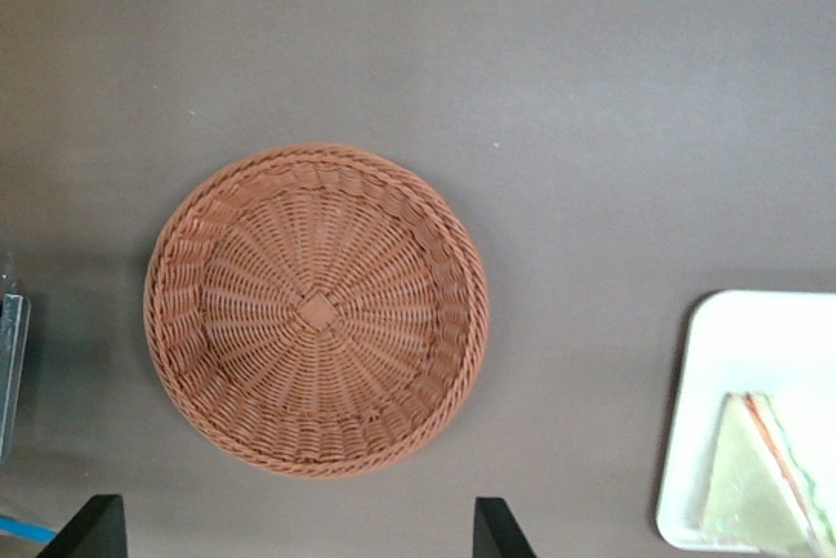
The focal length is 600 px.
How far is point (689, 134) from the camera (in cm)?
51.1
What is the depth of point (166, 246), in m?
0.494
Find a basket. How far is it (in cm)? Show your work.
Position in the image: (315, 314)
Edge pixels: (145, 311), (487, 311)
Size in pixels = 487 − 145 = 342 px
Real size ≈ 29.0 cm
Depth = focal length × real size / size in pixels = 600 × 29.0 / 342 = 50.9 cm
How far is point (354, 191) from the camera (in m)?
0.511
